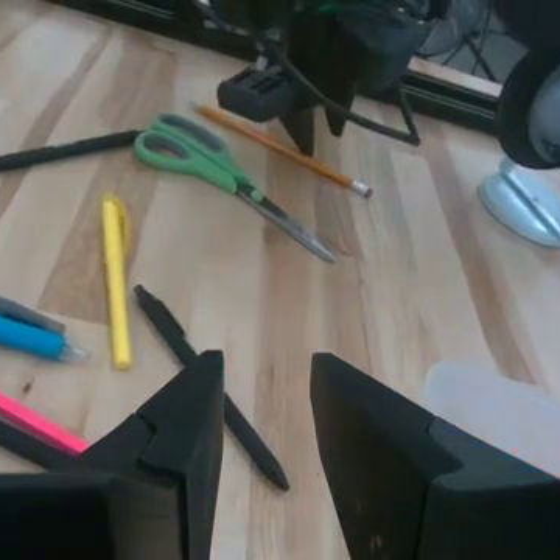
> Which way should the wrist camera pan, right or left, to push the pink pen at <3, 405> out of the image soonest? Answer in JSON.
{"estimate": "right"}
> Measuring the gap starting at the gripper and ending at the pink pen at <3, 405>, which direction would the ruler point, from the camera's view, left or right? Answer in JSON.
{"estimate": "left"}
> To approach the black pen at <165, 324> from its side facing toward the gripper, should you come in from the right or left, in the camera's view? Answer in JSON.
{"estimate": "right"}
